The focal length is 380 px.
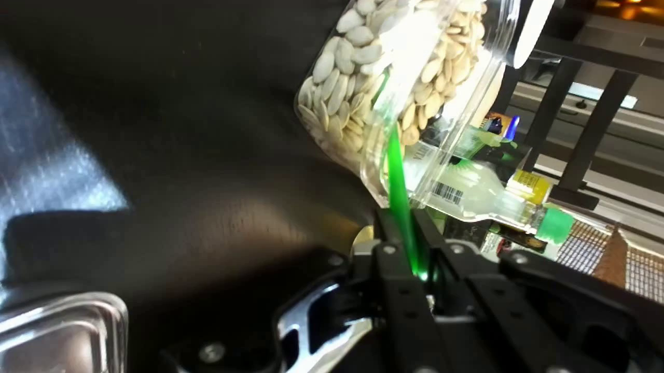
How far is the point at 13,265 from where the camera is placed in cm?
12.9

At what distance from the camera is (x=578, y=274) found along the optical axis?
11.3cm

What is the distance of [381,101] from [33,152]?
0.450 ft

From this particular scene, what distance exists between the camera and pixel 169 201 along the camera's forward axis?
0.174 meters

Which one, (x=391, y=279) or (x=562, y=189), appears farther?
(x=562, y=189)

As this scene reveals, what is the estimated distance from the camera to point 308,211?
29.0 centimetres

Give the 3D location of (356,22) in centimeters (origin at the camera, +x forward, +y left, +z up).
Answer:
(18.8, -1.1, 8.2)

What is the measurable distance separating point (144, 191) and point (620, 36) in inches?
238.89

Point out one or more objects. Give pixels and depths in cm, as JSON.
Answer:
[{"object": "spoon", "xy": [396, 165], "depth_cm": 17.3}]

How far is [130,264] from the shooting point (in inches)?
6.68

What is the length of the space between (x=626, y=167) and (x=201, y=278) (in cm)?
300.2

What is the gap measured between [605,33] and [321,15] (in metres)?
5.991

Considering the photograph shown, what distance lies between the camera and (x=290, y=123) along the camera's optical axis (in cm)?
22.7

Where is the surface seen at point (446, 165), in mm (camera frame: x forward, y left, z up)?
(300, -88, 18)

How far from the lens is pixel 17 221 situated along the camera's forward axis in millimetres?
125

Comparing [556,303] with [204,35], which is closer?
[556,303]

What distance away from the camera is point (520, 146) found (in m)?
0.423

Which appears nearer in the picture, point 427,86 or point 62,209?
point 62,209
